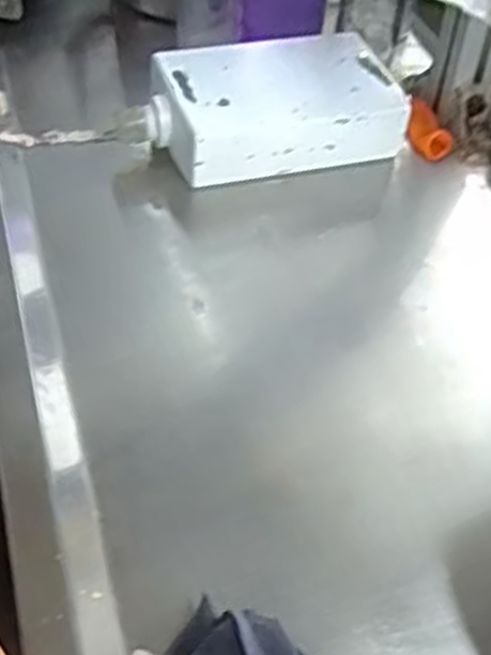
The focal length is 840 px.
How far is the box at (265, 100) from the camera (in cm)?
64.6
